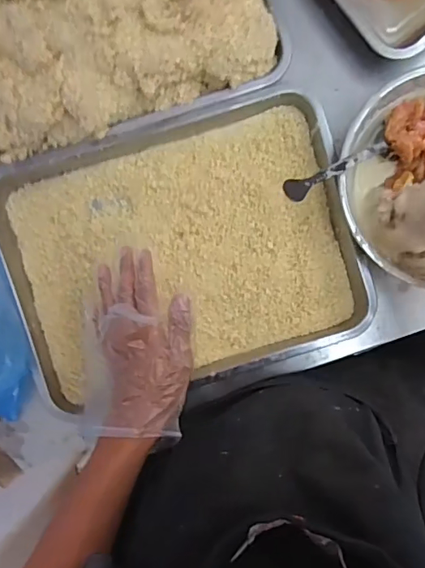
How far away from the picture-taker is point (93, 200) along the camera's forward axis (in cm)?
58.1

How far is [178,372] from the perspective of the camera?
1.504 feet

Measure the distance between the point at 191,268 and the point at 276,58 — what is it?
24.6cm

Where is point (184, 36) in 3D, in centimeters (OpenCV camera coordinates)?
(-2.6, -24.5, 51.6)

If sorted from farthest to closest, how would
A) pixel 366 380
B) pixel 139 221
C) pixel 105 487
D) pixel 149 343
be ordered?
pixel 139 221
pixel 366 380
pixel 149 343
pixel 105 487

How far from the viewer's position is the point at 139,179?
0.58 metres

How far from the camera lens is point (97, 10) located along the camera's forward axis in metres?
0.49

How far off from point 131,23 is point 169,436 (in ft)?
1.30

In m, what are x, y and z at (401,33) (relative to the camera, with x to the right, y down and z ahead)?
(0.225, -0.292, 0.592)

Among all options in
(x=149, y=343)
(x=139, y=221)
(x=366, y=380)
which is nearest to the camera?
(x=149, y=343)

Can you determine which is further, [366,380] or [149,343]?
[366,380]

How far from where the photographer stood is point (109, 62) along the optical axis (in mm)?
512

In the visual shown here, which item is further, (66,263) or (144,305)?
(66,263)

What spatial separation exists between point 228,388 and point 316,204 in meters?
0.24

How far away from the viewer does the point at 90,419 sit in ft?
1.58

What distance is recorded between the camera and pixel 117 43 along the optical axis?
50.6 centimetres

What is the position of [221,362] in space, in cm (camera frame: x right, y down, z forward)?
(1.2, 9.5, 57.7)

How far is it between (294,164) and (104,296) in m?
0.27

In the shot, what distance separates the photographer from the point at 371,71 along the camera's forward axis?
0.59m

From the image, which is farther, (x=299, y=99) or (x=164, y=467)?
(x=299, y=99)

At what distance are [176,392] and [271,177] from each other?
272 mm

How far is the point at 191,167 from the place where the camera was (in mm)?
577

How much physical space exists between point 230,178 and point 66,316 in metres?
0.25
